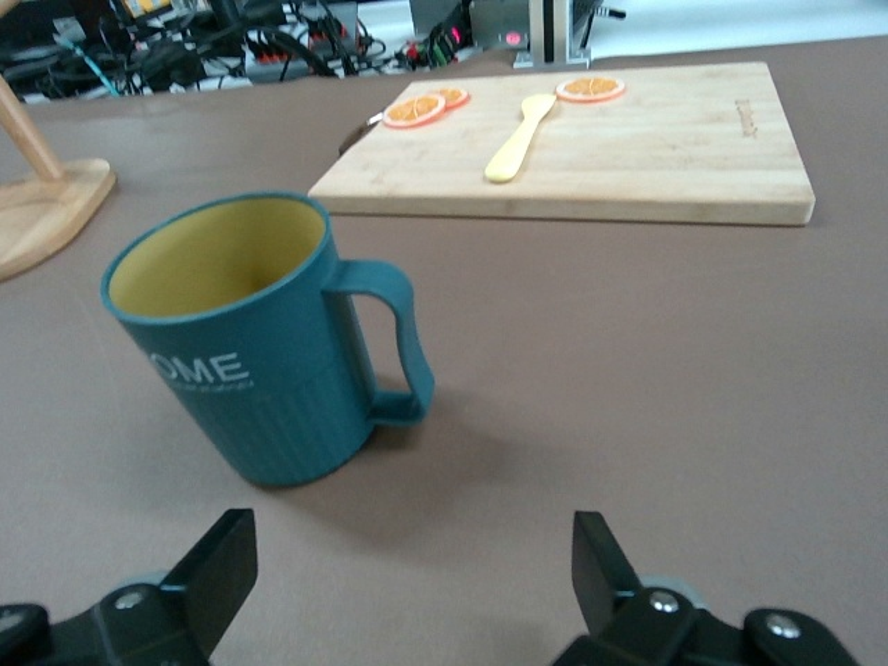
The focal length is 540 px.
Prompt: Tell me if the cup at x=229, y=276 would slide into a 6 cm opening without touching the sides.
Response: no

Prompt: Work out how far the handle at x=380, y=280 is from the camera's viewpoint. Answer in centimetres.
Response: ~18.6 cm

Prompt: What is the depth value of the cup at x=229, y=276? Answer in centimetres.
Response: ~23.7 cm

